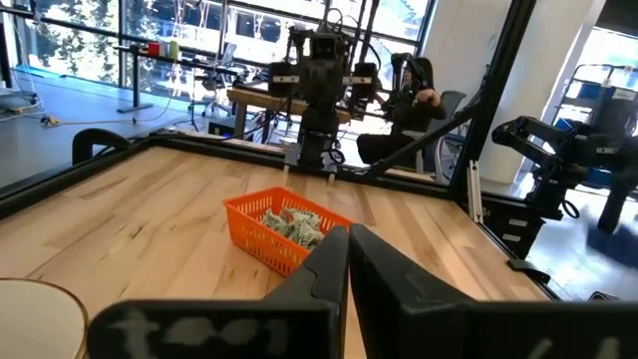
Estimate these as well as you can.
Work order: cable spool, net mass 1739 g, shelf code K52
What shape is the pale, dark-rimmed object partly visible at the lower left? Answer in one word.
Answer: Round
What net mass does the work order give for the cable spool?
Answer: The cable spool's net mass is 1739 g.
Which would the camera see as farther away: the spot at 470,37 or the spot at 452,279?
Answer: spot at 470,37
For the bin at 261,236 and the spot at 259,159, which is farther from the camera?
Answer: spot at 259,159
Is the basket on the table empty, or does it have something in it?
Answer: The basket has some crumpled, pale greenish items in it.
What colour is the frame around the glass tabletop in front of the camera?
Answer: The tabletop looks wooden, not glass; its frame is black.
